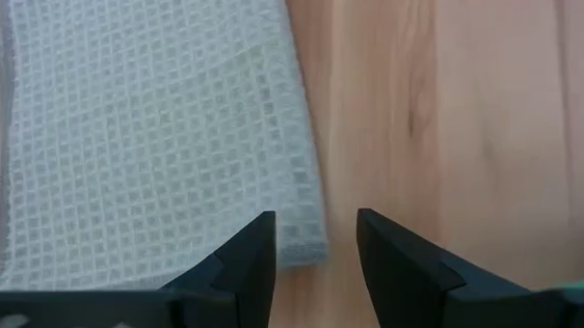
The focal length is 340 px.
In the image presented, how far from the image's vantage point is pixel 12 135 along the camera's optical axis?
0.19 meters

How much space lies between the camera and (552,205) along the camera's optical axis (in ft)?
0.41

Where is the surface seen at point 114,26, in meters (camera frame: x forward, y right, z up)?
(0.183, -0.098, 0.076)

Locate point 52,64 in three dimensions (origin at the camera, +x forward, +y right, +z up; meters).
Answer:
(0.191, -0.140, 0.058)

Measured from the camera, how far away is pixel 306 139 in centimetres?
14.5

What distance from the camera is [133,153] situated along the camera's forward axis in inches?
6.58

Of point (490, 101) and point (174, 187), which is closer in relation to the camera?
point (490, 101)

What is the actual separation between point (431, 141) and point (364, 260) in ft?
0.21

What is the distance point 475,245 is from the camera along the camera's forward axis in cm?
12.7

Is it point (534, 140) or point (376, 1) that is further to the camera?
point (376, 1)

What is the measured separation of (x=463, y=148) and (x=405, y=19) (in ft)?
0.20

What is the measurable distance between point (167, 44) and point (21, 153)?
0.11 metres

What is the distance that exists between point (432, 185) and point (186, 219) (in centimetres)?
10.8

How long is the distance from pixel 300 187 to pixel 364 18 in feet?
0.27

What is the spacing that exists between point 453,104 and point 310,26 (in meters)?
0.07

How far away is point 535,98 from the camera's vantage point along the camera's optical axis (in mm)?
132

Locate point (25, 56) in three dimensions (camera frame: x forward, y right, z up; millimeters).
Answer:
(199, -162, 66)

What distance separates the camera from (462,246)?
5.03 inches

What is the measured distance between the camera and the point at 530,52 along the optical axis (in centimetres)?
13.5

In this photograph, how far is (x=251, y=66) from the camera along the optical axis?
0.16m
